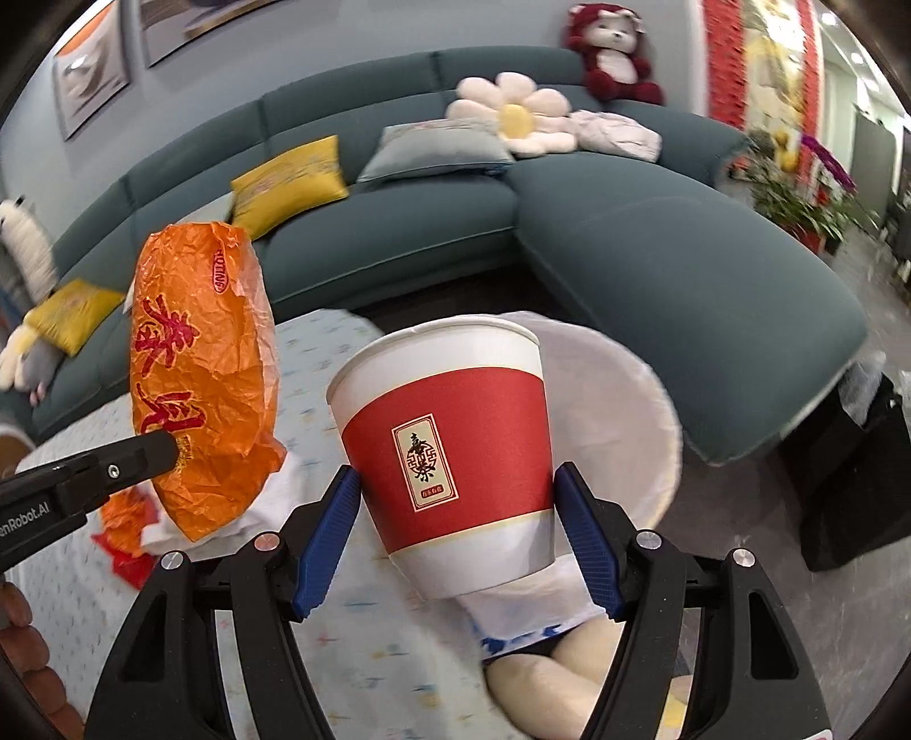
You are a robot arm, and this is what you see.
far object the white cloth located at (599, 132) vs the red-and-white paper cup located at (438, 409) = the white cloth
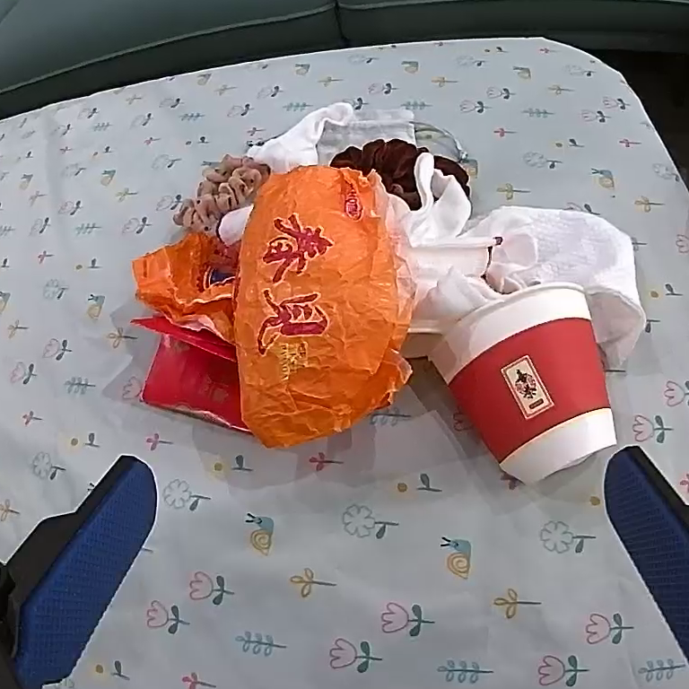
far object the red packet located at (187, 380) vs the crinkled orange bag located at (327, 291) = the red packet
